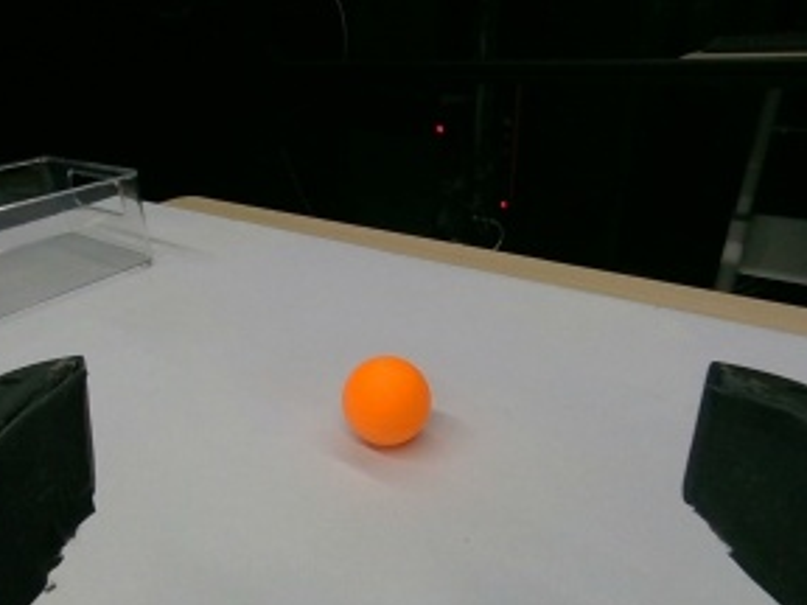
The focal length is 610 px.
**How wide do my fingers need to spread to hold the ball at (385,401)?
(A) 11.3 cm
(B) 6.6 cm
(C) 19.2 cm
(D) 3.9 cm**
D

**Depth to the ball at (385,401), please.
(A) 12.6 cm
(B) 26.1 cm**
B

